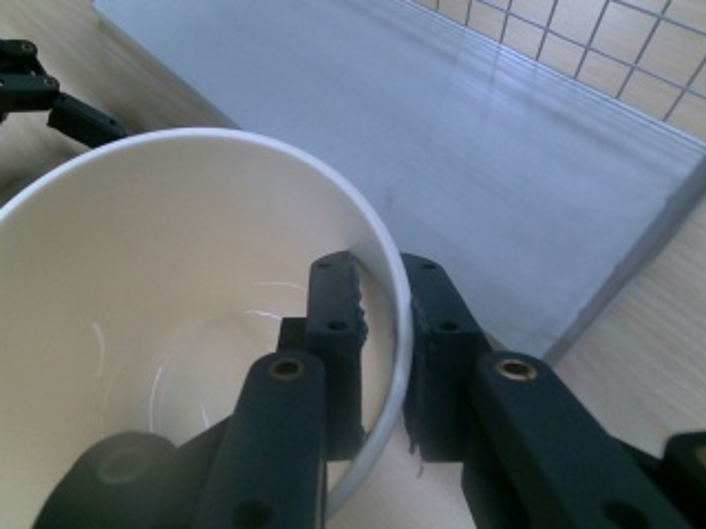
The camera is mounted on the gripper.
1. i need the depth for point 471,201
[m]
0.229 meters.
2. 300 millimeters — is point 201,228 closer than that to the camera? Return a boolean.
True
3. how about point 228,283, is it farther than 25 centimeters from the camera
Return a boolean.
False
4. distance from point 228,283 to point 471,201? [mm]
120 millimeters.
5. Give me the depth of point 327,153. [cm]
25.1 centimeters.
